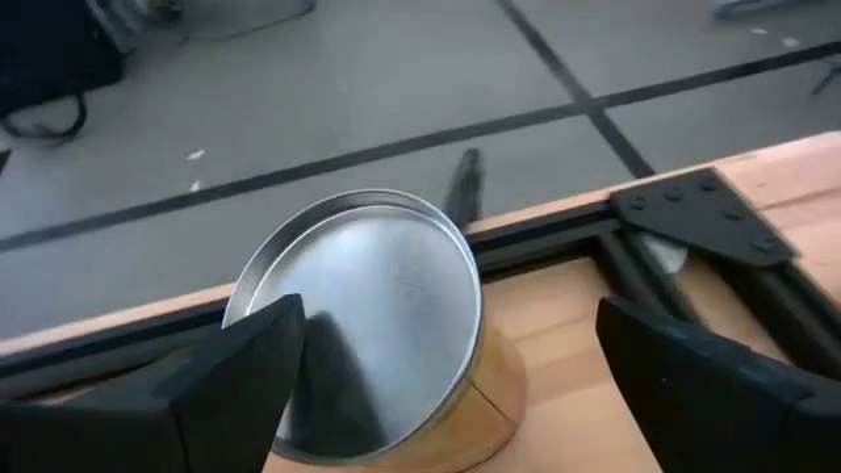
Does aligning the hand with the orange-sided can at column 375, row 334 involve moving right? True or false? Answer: false
